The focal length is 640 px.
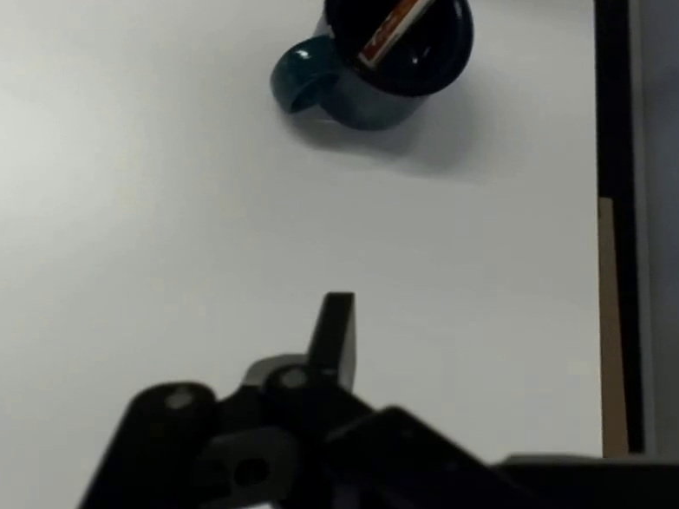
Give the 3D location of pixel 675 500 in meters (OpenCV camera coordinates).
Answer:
(0.047, 0.034, 0.085)

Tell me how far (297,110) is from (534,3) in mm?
251

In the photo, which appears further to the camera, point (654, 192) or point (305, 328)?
point (654, 192)

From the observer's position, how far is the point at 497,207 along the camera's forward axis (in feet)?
1.667

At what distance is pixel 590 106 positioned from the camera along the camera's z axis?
0.544 m

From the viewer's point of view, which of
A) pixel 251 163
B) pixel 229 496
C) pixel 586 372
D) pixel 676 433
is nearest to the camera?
pixel 229 496

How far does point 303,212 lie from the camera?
471mm

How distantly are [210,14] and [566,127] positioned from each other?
304 millimetres

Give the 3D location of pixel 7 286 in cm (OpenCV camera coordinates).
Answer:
(-20.6, 2.0, 42.2)

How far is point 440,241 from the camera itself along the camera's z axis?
19.38 inches

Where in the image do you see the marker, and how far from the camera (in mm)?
[405, 17], 421 mm

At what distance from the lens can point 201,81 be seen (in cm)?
46.9

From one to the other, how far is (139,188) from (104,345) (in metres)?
0.107

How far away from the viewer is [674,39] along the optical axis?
4.511 feet

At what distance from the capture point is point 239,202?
46.2cm

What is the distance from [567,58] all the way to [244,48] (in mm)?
281

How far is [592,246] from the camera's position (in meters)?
0.523

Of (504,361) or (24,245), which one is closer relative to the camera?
(24,245)
